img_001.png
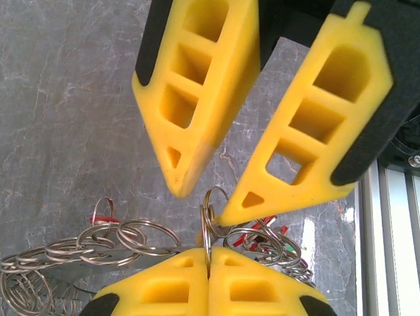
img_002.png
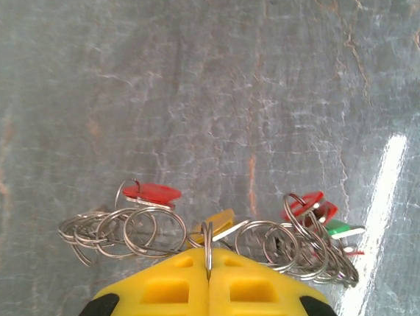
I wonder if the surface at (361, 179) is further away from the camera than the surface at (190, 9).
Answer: No.
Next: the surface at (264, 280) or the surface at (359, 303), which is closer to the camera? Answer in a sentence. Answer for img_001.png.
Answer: Of the surface at (264, 280) and the surface at (359, 303), nearest the camera position is the surface at (264, 280).
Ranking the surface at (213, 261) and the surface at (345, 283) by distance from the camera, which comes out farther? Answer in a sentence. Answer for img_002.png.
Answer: Checking the surface at (213, 261) against the surface at (345, 283), the farther from the camera turns out to be the surface at (345, 283).
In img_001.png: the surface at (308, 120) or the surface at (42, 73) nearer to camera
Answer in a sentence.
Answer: For the surface at (308, 120) versus the surface at (42, 73), closer to the camera is the surface at (308, 120).
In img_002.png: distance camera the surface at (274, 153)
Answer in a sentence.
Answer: Relative to the camera, the surface at (274, 153) sits at a depth of 27.8cm.
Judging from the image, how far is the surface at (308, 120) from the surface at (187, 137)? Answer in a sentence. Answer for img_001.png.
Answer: Going straight from the surface at (308, 120) to the surface at (187, 137) covers 3.3cm.
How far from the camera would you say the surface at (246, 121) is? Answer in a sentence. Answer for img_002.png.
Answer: The camera is separated from the surface at (246, 121) by 28.8cm.
